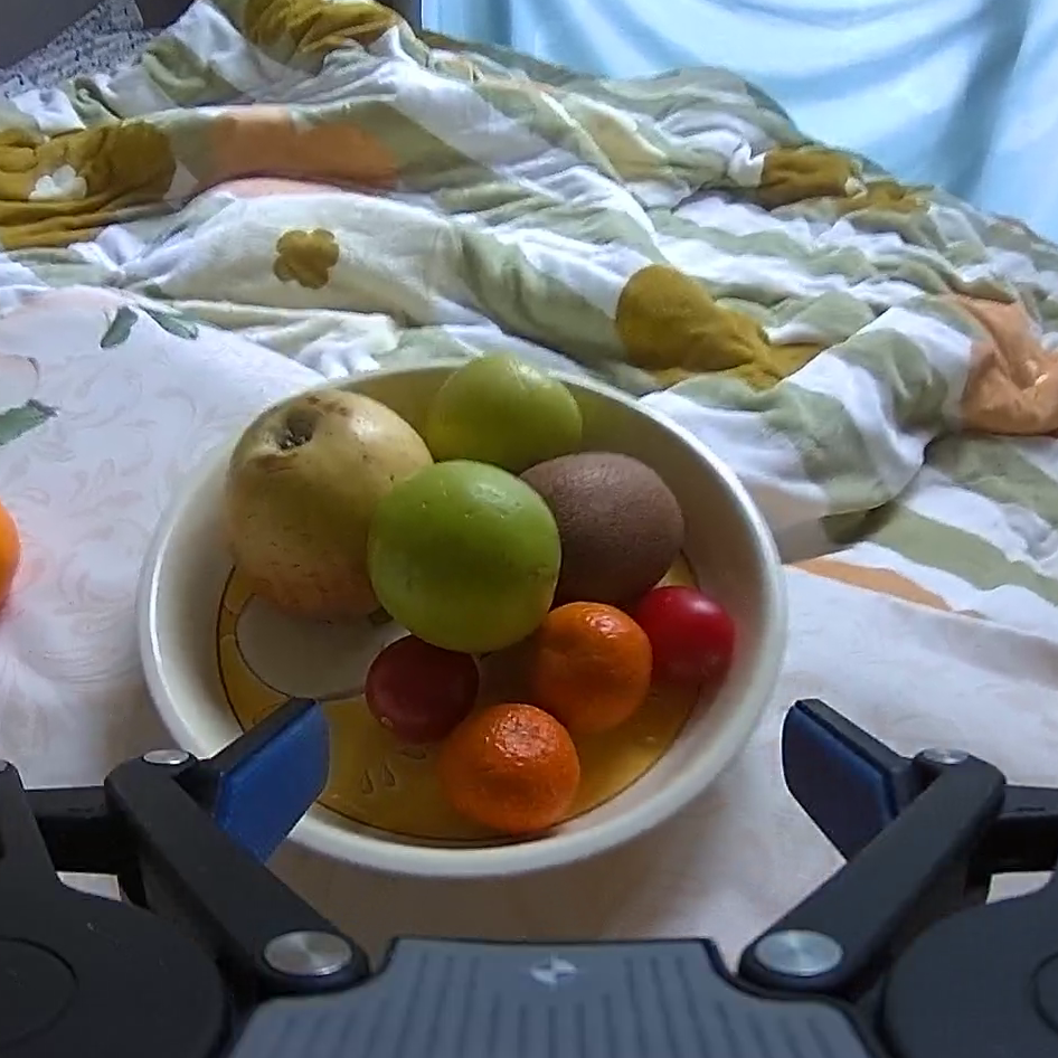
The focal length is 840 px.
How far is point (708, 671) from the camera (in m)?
0.242
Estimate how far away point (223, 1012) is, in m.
0.048
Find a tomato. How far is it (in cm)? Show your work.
Location: (690, 631)
Endpoints: (672, 586), (705, 683)
Span in the image = √((705 - 672)² + (683 - 586)²) = 102 px
Physical span ≈ 3.1 cm
Distance from the camera = focal length × physical span / span in the image = 840 × 3.1 / 102 = 25.5 cm
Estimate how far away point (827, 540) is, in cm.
55.3
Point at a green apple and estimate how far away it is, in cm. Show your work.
Location: (466, 550)
Endpoints: (371, 532), (556, 579)
Span in the image = √((556 - 371)² + (579 - 532)²) = 191 px
Physical span ≈ 5.0 cm
Distance from the camera = focal length × physical span / span in the image = 840 × 5.0 / 191 = 22.0 cm
